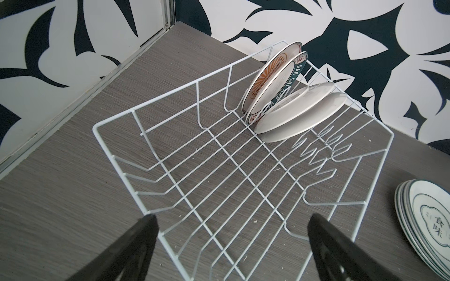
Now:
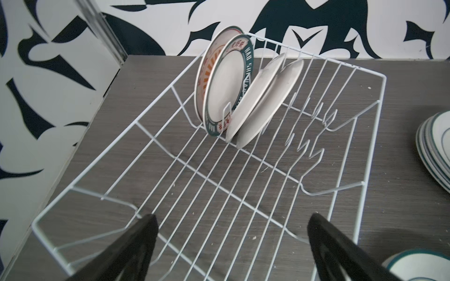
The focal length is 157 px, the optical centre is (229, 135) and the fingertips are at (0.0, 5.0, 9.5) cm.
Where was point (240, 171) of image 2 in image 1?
[257, 163]
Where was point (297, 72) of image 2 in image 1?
[340, 104]
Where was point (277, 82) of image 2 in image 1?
[318, 104]
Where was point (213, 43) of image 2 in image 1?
[284, 49]
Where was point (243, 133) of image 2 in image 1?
[273, 133]
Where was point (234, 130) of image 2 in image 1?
[269, 127]
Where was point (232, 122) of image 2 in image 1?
[267, 119]
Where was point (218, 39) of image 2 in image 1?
[288, 47]
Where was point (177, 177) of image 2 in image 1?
[202, 146]
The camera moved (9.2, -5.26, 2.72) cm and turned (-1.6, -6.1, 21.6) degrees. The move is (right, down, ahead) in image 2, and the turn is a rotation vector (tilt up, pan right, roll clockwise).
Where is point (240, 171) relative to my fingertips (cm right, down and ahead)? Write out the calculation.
Match in image 1: (257, 163)
Lens distortion: small
Without the rotation = (257, 163) rotated by (1.6, 6.1, -21.6) degrees = (282, 144)
Shift in x = 282 − 240 = 42 px
Pixels from centre = 282 − 229 = 53 px
Depth = (focal length × move right − pixels from centre × move ahead) ÷ shift = (157 × 9.2 − 53 × 2.72) ÷ 42 = (1444.4 − 144.16) ÷ 42 = 1300.24 ÷ 42 = 31.0 cm
Right of the camera ≈ 2.1 cm
Down from the camera ≈ 6.8 cm
From the fingertips = (right, down, depth) − fingertips = (2.1, 6.8, 31.0) − (0.0, 5.0, 9.5) = (2.1, 1.8, 21.5) cm
Between the fingers? no
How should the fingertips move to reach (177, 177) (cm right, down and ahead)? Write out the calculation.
Match in image 1: (202, 146)
Lens distortion: small
Without the rotation = (202, 146) rotated by (1.6, 6.1, -21.6) degrees = (224, 148)
Shift in x = 224 − 177 = 47 px
Pixels from centre = 224 − 229 = -5 px
Depth = (focal length × move right − pixels from centre × move ahead) ÷ shift = (157 × 9.2 − (-5) × 2.72) ÷ 47 = (1444.4 − (-13.6)) ÷ 47 = 1458 ÷ 47 = 31.0 cm
Right of the camera ≈ -10.3 cm
Down from the camera ≈ 7.8 cm
From the fingertips = (right, down, depth) − fingertips = (-10.3, 7.8, 31.0) − (0.0, 5.0, 9.5) = (-10.3, 2.8, 21.5) cm
Between the fingers? no
